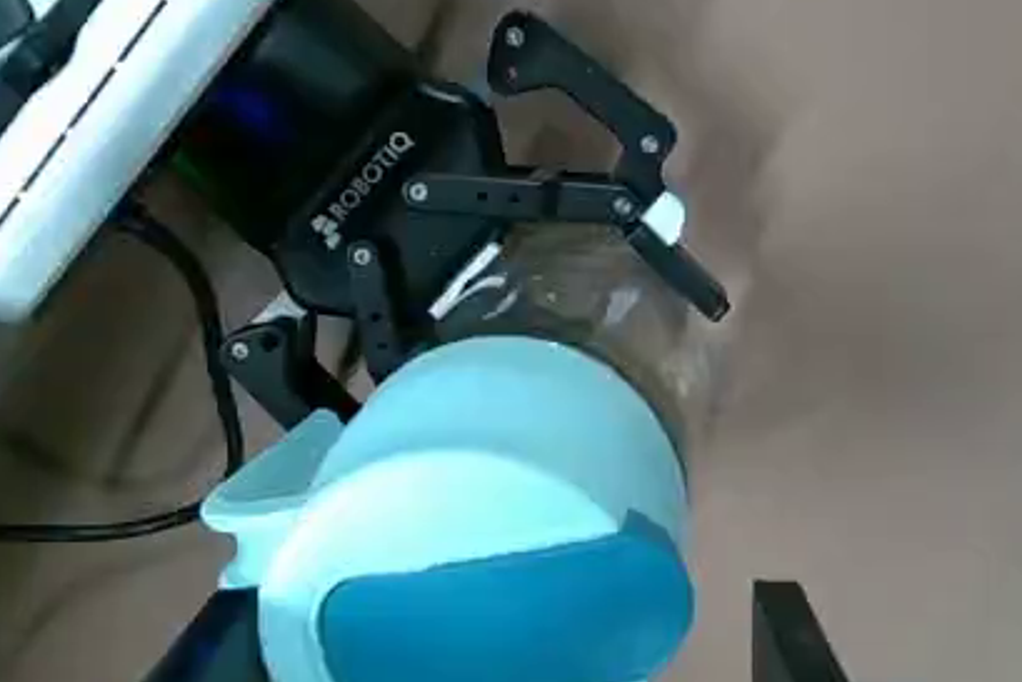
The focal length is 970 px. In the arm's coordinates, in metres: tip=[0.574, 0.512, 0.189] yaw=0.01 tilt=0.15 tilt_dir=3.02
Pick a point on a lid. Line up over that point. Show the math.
Lid: pixel (466, 573)
Spot straight below the gripper: (517, 605)
Gap right in the picture ~ -0.002 m
Gap up in the picture ~ 0.015 m
Picture right, in the arm's axes = (cos(yaw), sin(yaw)) = (cos(0.01), sin(0.01)) = (1.000, 0.010)
Picture up, in the arm's axes = (-sin(yaw), cos(yaw)) = (-0.010, 1.000)
Move = gap right * picture right + gap up * picture up = -0.002 * (1.000, 0.010) + 0.015 * (-0.010, 1.000) = (-0.002, 0.015) m
Goal = tip + move = (0.574, 0.512) + (-0.002, 0.015) = (0.572, 0.527) m
Distance to move = sqrt((-0.002)**2 + 0.015**2) = 0.015 m
Lined up already (within 0.02 m)? 0.015 < 0.02, so yes
